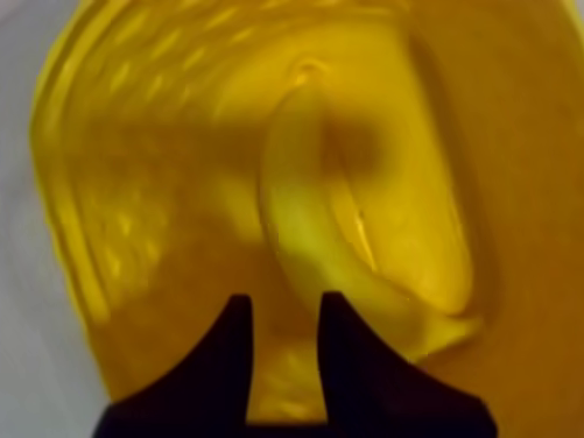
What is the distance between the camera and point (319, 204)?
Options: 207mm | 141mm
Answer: 207mm
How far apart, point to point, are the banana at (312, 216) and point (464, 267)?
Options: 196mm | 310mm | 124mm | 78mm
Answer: 78mm
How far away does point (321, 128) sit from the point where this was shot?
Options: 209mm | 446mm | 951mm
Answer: 209mm
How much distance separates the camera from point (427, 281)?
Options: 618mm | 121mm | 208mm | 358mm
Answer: 208mm
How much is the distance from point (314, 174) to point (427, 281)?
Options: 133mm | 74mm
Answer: 74mm
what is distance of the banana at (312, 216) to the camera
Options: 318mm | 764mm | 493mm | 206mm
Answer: 206mm
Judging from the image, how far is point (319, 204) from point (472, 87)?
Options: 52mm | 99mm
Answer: 99mm
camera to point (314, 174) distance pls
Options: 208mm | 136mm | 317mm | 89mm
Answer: 208mm
